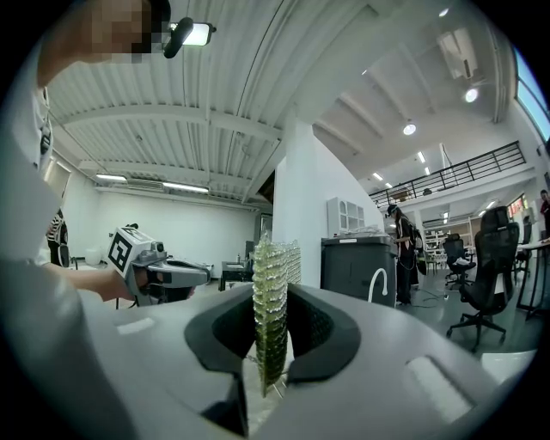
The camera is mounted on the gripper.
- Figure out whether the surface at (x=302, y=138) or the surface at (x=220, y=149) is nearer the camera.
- the surface at (x=302, y=138)
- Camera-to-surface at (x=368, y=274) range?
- about 2.3ft
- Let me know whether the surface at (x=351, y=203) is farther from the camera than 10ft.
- nope
